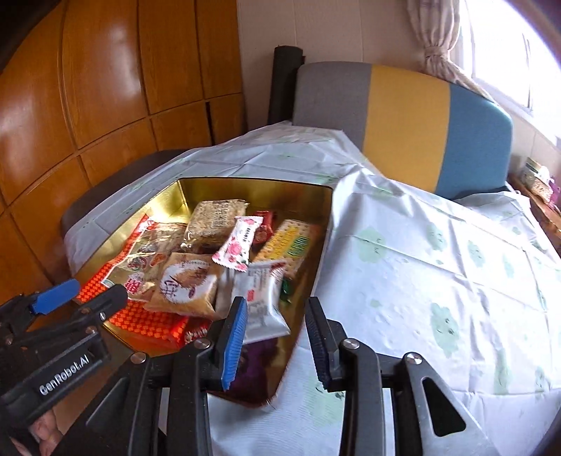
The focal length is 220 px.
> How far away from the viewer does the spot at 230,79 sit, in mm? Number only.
1079
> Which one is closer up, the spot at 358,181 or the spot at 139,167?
spot at 358,181
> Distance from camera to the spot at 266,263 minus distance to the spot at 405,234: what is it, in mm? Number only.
-79
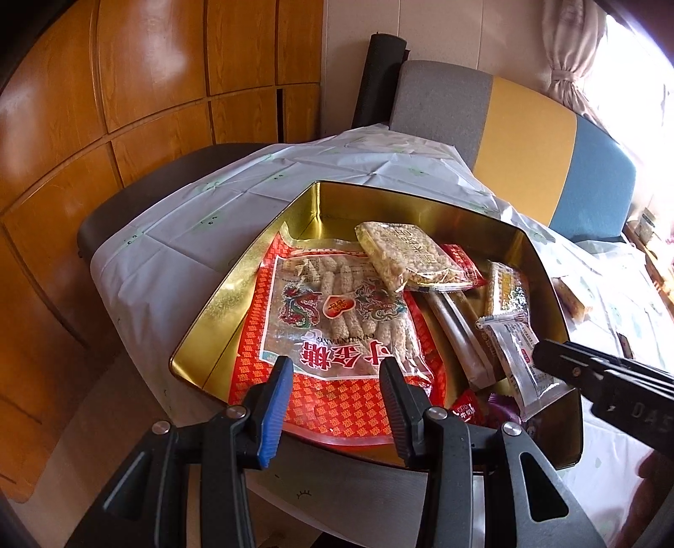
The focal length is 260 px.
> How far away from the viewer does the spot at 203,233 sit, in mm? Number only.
314
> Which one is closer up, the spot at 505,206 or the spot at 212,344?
spot at 212,344
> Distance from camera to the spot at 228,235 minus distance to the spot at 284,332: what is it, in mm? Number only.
136
